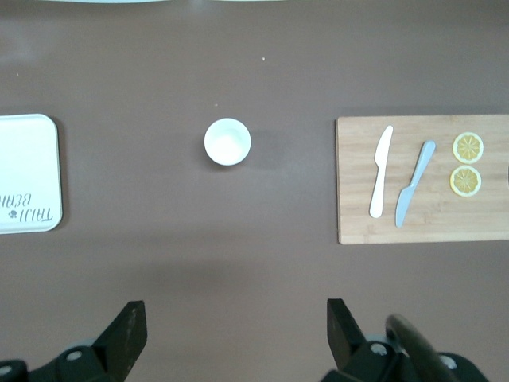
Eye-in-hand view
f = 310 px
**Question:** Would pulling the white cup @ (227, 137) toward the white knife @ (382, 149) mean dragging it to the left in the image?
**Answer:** no

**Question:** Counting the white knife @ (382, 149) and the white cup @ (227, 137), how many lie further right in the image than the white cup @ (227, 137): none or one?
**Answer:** one

